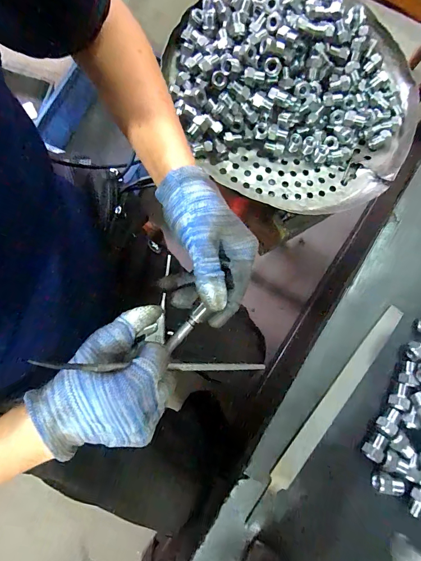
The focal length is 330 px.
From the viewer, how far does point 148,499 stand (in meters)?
0.470

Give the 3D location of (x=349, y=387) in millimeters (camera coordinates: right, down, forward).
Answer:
(171, 126, 398)

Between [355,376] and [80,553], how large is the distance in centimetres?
94.9

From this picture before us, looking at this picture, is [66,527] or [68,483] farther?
[66,527]

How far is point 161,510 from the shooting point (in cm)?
45.8

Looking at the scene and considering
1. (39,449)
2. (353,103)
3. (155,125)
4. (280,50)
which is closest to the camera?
(39,449)

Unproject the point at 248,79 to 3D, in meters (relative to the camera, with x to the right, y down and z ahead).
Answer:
(0.054, -0.281, 0.437)

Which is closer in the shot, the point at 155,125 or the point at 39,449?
the point at 39,449

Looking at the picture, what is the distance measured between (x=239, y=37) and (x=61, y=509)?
1.255 m

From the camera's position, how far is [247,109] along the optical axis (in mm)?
458

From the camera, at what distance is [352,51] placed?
1.513ft

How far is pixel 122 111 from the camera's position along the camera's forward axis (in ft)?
0.982

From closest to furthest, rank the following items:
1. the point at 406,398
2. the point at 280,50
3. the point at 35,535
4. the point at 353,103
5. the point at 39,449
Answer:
the point at 39,449
the point at 406,398
the point at 280,50
the point at 353,103
the point at 35,535

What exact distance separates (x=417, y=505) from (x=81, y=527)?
3.161 ft

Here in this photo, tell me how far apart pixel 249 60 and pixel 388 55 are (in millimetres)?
246

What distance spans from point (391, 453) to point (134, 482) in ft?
1.130

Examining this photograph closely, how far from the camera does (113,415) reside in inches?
9.45

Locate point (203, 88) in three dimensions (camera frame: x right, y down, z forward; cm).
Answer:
(-0.8, -27.1, 44.5)

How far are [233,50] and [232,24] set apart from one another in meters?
0.036

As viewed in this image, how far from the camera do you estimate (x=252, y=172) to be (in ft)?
1.581

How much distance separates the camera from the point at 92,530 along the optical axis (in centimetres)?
97.2

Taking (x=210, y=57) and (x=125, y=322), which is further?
(x=210, y=57)

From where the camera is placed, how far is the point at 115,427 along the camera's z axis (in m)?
0.246
